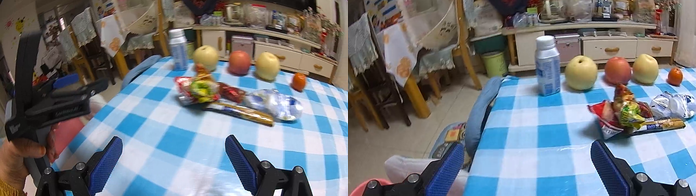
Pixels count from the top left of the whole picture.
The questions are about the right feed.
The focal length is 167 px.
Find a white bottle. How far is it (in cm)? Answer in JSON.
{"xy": [547, 67], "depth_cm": 35.7}
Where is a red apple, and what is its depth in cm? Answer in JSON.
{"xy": [617, 70], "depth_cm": 36.5}
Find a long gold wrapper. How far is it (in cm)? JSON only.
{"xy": [663, 125], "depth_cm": 23.2}
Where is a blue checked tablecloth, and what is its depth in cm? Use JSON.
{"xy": [530, 136], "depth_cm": 29.2}
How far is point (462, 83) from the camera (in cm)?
158.3
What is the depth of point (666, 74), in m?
0.395
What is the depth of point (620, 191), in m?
0.064
